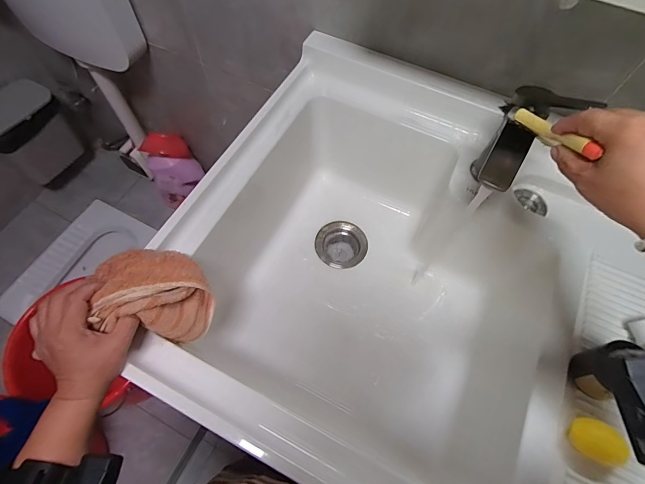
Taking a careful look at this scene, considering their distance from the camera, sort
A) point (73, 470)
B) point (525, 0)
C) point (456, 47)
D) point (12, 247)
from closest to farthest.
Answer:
point (73, 470) < point (525, 0) < point (456, 47) < point (12, 247)

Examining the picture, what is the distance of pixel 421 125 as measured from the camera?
663 millimetres

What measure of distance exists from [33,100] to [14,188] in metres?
0.33

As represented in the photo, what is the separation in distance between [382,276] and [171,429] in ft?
3.00

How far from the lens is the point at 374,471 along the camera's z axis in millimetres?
425

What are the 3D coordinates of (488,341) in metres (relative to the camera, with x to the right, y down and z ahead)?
(0.275, 0.165, 0.573)

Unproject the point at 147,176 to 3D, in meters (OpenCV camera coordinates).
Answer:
(-0.717, -0.270, 1.416)

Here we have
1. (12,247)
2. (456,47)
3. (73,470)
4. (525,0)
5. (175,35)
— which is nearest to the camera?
(73,470)

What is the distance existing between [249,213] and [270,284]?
5.64 inches

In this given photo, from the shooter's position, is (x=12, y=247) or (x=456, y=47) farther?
(x=12, y=247)

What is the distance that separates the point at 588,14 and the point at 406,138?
1.039 feet

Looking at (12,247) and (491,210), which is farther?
(12,247)

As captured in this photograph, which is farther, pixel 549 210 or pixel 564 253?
pixel 549 210

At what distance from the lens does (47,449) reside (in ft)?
1.11

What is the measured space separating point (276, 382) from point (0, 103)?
1.29 m

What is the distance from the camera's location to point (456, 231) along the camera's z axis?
0.61 meters

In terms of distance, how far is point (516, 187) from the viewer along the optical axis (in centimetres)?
59.1

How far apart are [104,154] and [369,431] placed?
1.49m

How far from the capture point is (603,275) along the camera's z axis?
499 mm

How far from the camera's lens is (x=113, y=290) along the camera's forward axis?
38.6cm

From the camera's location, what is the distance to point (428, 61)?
0.61 m

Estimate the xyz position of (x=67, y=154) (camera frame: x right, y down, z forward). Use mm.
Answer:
(-1006, -347, 1362)

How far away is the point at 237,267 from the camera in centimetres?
64.8
